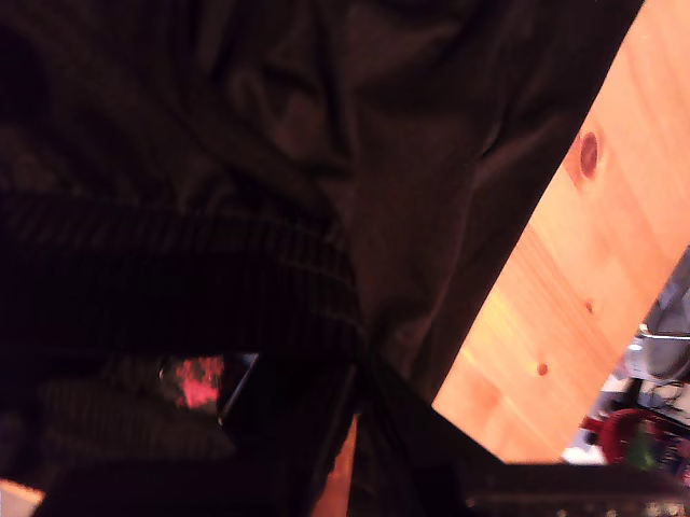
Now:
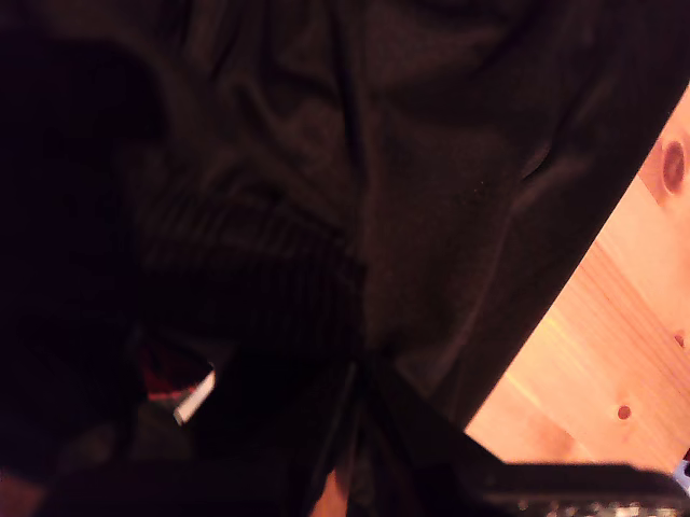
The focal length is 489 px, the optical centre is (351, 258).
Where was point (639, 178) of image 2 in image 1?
[563, 163]
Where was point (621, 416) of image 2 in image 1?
[540, 372]
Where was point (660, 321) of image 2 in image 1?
[573, 290]
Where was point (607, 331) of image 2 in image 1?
[531, 297]
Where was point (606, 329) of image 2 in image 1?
[530, 295]
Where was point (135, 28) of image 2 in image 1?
out of view
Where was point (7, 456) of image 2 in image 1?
out of view
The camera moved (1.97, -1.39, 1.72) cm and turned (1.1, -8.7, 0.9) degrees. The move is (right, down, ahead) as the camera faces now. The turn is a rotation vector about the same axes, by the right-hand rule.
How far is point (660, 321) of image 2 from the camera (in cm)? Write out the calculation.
In image 1: (573, 290)
Lens distortion: small
With the camera's turn undone = (573, 290) rotated by (-1.1, 8.7, -0.9) degrees = (671, 298)
Shift in y = 298 - 321 = -23 px
Pixels from centre = 298 - 258 = 40 px
Depth = (focal length · move down - pixels from centre · move ahead) / shift = (489 · (-1.39) - 40 · 1.72) / (-23) = (-679.71 - 68.8) / (-23) = -748.51 / (-23) = 32.5 cm
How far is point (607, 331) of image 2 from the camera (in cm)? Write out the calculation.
In image 1: (531, 297)
Lens distortion: small
With the camera's turn undone = (531, 297) rotated by (-1.1, 8.7, -0.9) degrees = (622, 306)
Shift in y = 306 - 331 = -25 px
Pixels from centre = 306 - 258 = 48 px
Depth = (focal length · move down - pixels from centre · move ahead) / shift = (489 · (-1.39) - 48 · 1.72) / (-25) = (-679.71 - 82.56) / (-25) = -762.27 / (-25) = 30.5 cm
